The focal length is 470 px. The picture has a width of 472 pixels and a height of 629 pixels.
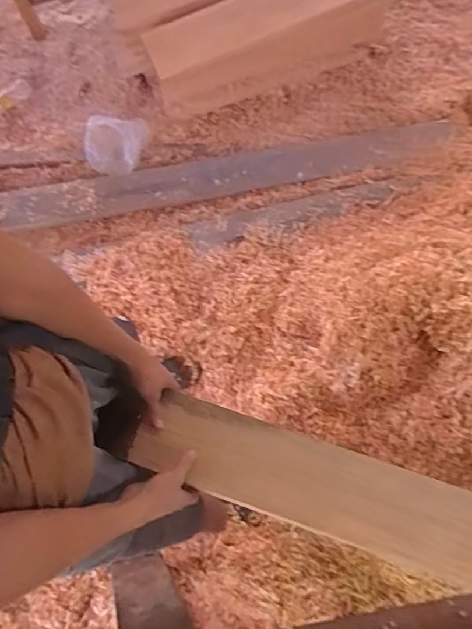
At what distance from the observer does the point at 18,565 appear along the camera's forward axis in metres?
0.41

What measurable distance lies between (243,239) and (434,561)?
3.381ft

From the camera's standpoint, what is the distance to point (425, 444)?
48.50 inches

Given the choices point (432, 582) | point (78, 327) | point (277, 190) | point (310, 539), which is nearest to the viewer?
point (78, 327)

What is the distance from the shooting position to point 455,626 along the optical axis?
0.81m

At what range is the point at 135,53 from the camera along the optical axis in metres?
1.56

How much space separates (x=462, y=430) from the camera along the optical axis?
1.20 metres

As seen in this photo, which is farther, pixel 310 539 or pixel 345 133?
pixel 345 133

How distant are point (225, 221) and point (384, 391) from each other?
727 millimetres

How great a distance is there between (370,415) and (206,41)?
4.255 feet

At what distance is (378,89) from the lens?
5.454 ft

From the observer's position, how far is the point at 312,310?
1.34 metres

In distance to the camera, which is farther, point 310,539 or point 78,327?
point 310,539

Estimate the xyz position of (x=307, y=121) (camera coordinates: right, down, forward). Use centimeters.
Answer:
(25.3, -68.5, 165.4)

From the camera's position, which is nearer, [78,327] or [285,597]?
[78,327]

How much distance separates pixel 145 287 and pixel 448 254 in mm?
877

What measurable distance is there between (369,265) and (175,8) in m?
1.06

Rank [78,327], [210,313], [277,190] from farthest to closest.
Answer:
1. [277,190]
2. [210,313]
3. [78,327]

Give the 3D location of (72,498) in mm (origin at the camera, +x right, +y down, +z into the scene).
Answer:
(-191, 216, 545)

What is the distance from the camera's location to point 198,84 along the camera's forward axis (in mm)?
1572

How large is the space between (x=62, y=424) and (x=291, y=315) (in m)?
0.93

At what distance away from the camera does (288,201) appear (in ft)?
5.11

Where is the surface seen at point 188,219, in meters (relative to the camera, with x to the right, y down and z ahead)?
(-0.159, -0.318, 1.563)
